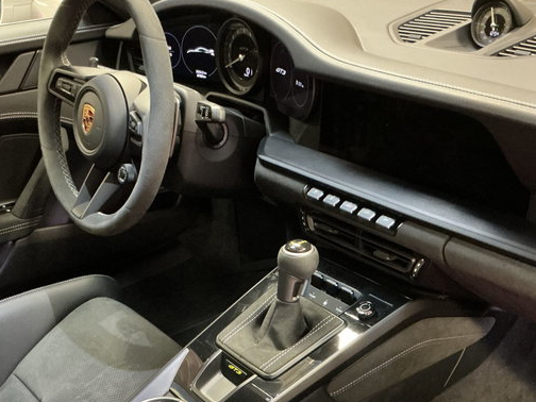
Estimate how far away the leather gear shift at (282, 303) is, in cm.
79.7
